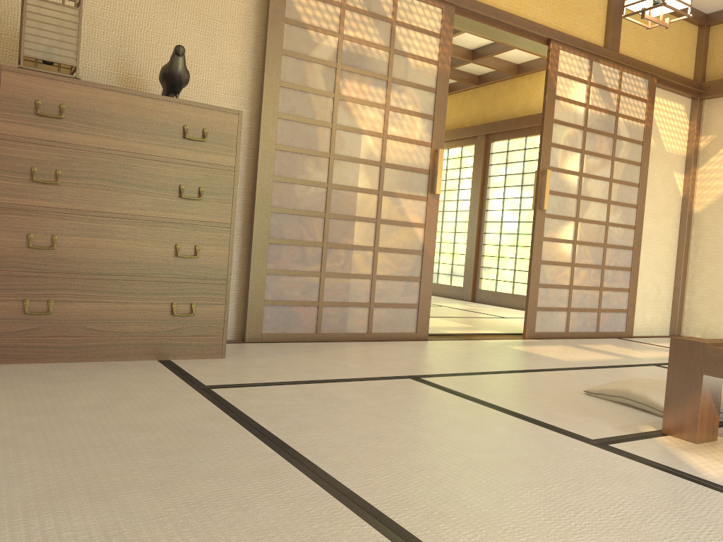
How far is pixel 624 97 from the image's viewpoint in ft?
17.0

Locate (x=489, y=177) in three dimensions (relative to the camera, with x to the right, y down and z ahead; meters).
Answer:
(1.69, -1.23, 8.25)

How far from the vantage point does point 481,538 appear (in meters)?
1.29

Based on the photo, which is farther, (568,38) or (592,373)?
(568,38)

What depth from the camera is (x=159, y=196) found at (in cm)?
281

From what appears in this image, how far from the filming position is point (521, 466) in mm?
1763

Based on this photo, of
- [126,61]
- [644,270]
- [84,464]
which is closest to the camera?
[84,464]

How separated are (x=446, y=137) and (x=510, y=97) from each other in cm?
121

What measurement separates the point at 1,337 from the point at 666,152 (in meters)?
5.48

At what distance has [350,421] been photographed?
2.09m

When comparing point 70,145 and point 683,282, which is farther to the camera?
point 683,282

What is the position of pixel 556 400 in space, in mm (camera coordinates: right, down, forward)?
(827, 551, 2663)

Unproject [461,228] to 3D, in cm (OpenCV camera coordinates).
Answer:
(139, -59, 868)

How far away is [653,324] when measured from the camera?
579 cm

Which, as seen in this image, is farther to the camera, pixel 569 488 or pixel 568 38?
pixel 568 38

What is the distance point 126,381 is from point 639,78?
189 inches

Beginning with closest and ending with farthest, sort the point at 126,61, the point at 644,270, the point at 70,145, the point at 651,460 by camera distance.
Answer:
the point at 651,460, the point at 70,145, the point at 126,61, the point at 644,270

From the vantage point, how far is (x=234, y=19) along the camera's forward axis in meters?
3.53

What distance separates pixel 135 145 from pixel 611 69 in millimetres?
3969

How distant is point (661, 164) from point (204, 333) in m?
4.59

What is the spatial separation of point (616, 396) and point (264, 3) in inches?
111

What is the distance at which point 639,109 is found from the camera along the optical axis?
531 cm

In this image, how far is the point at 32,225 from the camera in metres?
2.55
